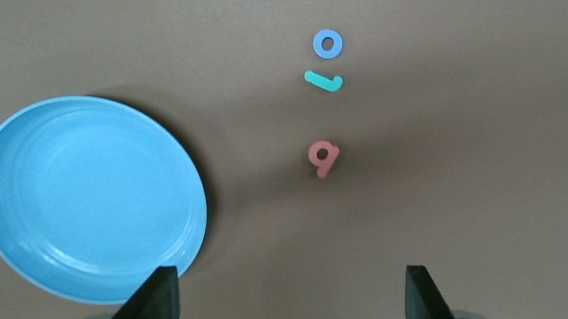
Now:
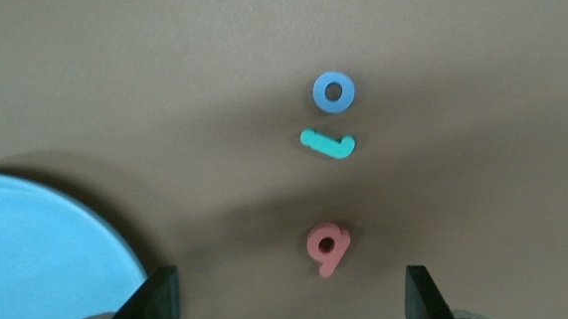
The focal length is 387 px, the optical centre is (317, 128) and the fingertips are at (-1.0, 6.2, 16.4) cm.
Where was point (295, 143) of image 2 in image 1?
[301, 80]
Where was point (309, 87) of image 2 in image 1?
[311, 40]
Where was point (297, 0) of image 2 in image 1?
out of view
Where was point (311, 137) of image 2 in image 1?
[312, 76]
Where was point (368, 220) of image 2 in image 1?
[352, 138]
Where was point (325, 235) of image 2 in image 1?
[321, 146]
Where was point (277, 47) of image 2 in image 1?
[287, 11]
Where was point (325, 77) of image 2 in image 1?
[322, 33]
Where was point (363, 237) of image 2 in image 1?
[349, 150]
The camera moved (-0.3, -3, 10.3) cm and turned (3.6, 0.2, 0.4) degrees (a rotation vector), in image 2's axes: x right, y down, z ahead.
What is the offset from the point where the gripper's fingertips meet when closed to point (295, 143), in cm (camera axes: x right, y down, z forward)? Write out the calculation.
In image 1: (301, 80)
Lens distortion: small
With the camera's turn undone = (301, 80) rotated by (-3.6, -0.2, -0.4) degrees = (299, 105)
Disparity in y = 105 - 143 = -38 px
Pixels from centre = 105 - 128 = -23 px
Depth = (focal length * move down - pixels from centre * move ahead) / disparity = (387 * (-3) - (-23) * 10.3) / (-38) = (-1161 - (-236.9)) / (-38) = -924.1 / (-38) = 24.3 cm
Right of the camera = (x - centre x) * depth / focal length = (295 - 317) * 24.3 / 387 = -1.4 cm
Down from the camera = (y - centre y) * depth / focal length = (143 - 128) * 24.3 / 387 = 0.9 cm
From the fingertips = (right, down, depth) - fingertips = (-1.4, 0.9, 24.3) - (-1.0, 6.2, 16.4) = (-0.4, -5.3, 7.9) cm
Between the fingers? no
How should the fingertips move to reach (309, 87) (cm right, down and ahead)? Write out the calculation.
In image 1: (311, 40)
Lens distortion: small
With the camera's turn undone = (311, 40) rotated by (-3.6, -0.2, -0.4) degrees = (309, 65)
Disparity in y = 65 - 87 = -22 px
Pixels from centre = 65 - 128 = -63 px
Depth = (focal length * move down - pixels from centre * move ahead) / disparity = (387 * (-3) - (-63) * 10.3) / (-22) = (-1161 - (-648.9)) / (-22) = -512.1 / (-22) = 23.3 cm
Right of the camera = (x - centre x) * depth / focal length = (309 - 317) * 23.3 / 387 = -0.5 cm
Down from the camera = (y - centre y) * depth / focal length = (87 - 128) * 23.3 / 387 = -2.5 cm
From the fingertips = (right, down, depth) - fingertips = (-0.5, -2.5, 23.3) - (-1.0, 6.2, 16.4) = (0.5, -8.7, 6.9) cm
Between the fingers? no
